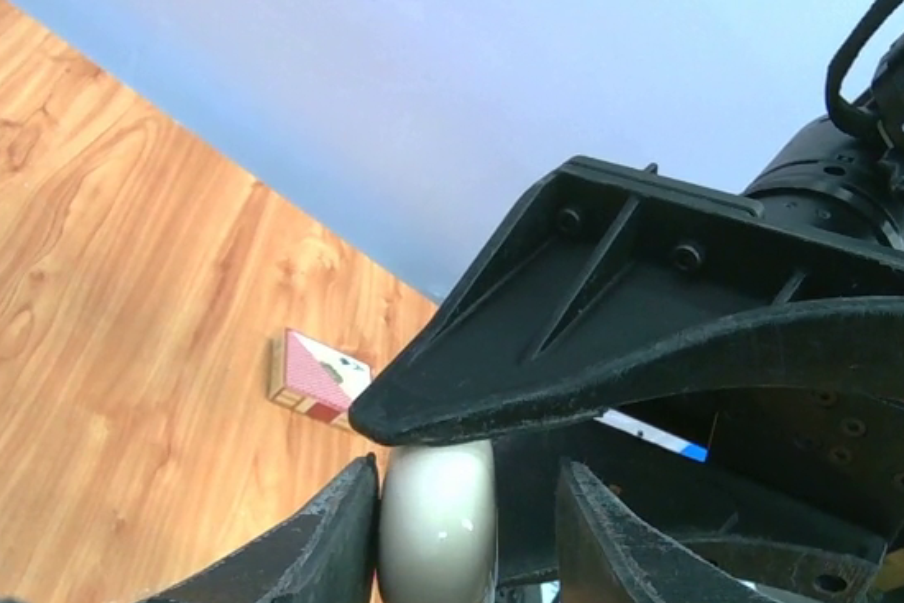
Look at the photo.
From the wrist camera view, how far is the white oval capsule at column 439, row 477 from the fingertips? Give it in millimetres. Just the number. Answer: 17
